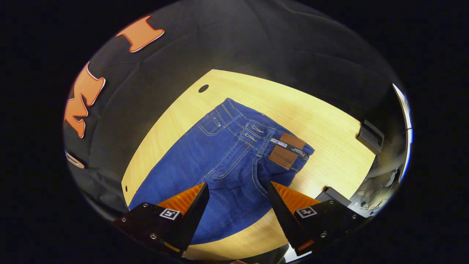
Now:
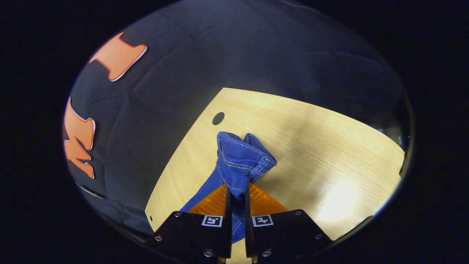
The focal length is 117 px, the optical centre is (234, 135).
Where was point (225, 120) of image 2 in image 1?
[210, 90]
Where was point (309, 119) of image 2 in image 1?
[268, 88]
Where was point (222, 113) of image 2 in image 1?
[207, 85]
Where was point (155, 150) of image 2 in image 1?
[146, 112]
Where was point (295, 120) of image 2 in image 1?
[258, 89]
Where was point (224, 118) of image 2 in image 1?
[209, 89]
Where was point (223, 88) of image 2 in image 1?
[212, 70]
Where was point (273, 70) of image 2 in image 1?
[257, 61]
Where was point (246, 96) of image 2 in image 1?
[229, 75]
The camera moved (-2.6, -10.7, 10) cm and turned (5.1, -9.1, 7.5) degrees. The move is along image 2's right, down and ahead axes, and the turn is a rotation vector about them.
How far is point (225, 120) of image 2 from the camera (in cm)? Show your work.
Match in image 1: (210, 90)
Lens distortion: too large to triangulate
Depth ~ 37.9 cm
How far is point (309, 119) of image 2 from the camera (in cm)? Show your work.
Match in image 1: (268, 88)
Lens distortion: too large to triangulate
Depth ~ 20.8 cm
